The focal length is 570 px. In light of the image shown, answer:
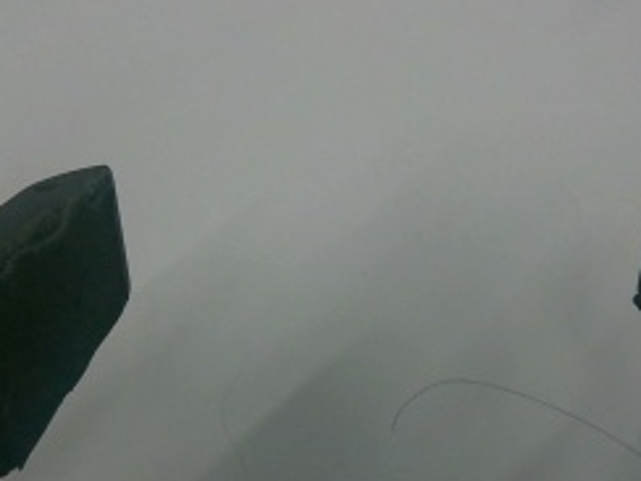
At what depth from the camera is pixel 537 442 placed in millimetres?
111

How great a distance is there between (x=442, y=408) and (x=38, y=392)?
0.077 metres

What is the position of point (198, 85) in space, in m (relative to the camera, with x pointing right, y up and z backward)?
(-0.039, 0.050, -0.185)

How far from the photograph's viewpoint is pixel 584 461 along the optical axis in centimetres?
10.8

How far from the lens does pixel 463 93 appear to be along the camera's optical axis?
167mm

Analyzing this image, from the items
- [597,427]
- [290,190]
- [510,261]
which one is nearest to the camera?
[597,427]

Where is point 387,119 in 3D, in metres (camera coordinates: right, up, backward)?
(0.020, 0.035, -0.165)

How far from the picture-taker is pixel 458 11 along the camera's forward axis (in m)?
0.189

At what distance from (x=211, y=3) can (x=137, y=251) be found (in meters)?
0.109

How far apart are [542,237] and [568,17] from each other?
0.292 feet

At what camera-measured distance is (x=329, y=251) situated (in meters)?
0.143

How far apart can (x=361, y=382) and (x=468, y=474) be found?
0.092 feet

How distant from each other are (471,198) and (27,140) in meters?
0.137

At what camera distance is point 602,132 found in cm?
15.2

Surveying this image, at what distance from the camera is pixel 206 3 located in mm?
211

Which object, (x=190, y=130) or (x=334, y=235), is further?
(x=190, y=130)

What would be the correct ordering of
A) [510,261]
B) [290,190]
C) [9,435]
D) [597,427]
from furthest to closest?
[290,190], [510,261], [597,427], [9,435]

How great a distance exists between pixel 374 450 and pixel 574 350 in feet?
0.155

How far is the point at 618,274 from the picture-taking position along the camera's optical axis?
128 millimetres

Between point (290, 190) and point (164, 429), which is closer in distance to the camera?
point (164, 429)

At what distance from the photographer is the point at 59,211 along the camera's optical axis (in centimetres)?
7.8

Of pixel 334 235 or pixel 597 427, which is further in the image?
pixel 334 235

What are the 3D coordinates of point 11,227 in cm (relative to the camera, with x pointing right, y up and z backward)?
(-3.9, 0.2, -7.3)
